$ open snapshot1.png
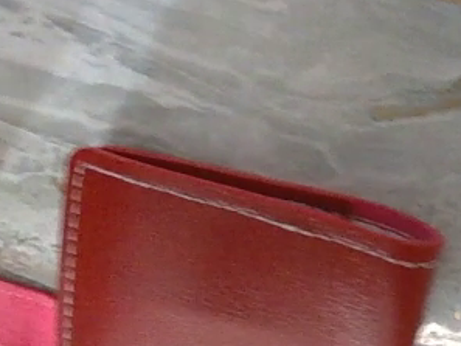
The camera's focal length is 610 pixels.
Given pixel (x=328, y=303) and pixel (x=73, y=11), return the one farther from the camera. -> pixel (x=73, y=11)
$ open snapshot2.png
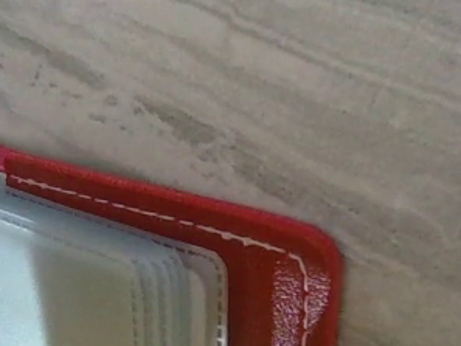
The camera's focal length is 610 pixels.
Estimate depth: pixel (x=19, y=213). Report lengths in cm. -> 9.4
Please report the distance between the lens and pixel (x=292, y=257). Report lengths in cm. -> 7.9
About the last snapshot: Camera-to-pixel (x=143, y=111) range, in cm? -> 8.9
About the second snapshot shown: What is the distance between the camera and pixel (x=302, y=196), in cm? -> 7.9
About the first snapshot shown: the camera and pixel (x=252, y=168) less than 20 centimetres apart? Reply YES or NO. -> YES
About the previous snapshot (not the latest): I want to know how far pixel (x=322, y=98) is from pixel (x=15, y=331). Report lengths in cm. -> 10.0
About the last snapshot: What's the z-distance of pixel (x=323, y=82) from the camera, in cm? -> 7.3
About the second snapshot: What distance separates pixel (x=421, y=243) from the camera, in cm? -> 7.1
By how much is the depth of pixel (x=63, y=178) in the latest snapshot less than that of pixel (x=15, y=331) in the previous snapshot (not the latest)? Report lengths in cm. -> 5.9
